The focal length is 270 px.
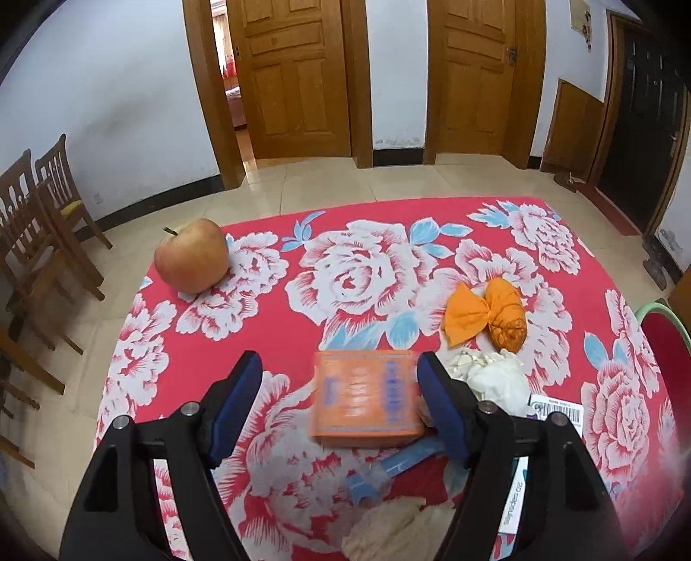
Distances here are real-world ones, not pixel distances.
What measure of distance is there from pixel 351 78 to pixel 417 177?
745 mm

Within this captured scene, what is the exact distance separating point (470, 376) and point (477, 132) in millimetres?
2243

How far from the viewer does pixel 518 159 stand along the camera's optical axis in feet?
5.40

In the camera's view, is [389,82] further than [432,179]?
No

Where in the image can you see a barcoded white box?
(558, 405)

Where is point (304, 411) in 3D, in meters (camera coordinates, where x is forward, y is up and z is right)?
(0.151, -0.078, -0.024)

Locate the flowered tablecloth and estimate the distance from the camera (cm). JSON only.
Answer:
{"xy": [268, 311], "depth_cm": 20.6}

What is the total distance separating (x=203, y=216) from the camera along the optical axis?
4.560 feet

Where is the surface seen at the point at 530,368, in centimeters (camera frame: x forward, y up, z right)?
(15.2, -6.0, 13.7)

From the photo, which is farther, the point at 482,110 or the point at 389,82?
the point at 482,110

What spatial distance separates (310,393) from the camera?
0.16m

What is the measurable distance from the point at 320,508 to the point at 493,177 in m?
1.97

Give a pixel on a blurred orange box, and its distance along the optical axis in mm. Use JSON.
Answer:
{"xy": [367, 397], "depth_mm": 112}

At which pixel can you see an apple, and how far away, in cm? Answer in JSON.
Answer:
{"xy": [192, 255], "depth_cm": 19.1}

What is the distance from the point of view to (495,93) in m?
1.39

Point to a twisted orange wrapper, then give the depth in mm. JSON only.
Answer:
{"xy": [488, 315], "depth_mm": 166}

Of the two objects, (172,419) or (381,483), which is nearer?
(172,419)

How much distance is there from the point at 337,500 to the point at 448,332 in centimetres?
13.1

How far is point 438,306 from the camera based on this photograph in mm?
196

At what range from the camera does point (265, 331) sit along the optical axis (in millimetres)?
194

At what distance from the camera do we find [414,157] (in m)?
1.58

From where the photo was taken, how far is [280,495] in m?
0.11
